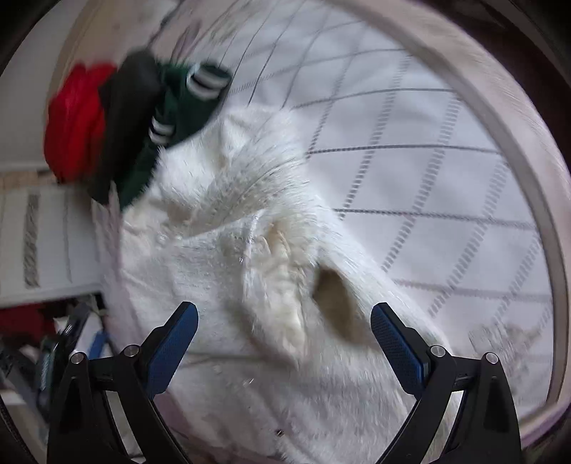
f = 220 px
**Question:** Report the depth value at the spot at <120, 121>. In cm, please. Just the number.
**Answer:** 30.3

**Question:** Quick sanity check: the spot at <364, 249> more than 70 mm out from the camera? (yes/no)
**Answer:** Yes.

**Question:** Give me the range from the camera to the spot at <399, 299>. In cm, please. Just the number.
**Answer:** 12.2

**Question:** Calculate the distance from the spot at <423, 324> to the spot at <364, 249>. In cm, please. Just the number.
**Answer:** 6.5

